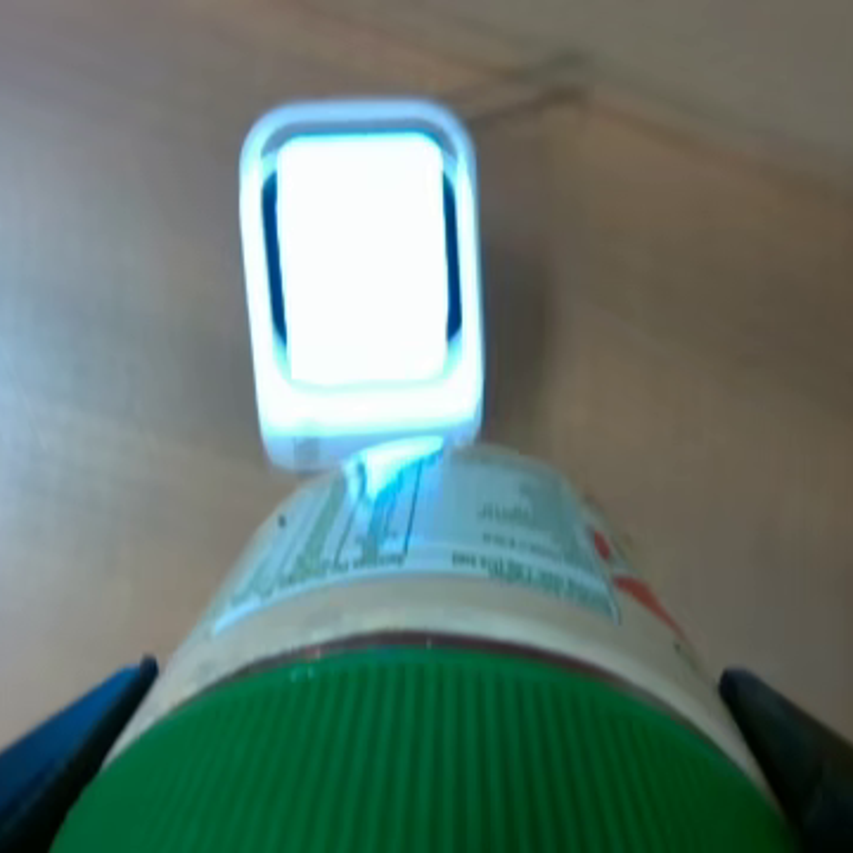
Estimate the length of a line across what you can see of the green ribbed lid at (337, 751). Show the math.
Real size ~ 5.1 cm
Opposite edges: (129, 751), (716, 751)
Size in the image = 716 - 129 = 587 px
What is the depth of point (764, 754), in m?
0.08
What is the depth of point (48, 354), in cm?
34.9
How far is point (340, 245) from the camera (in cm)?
28.8
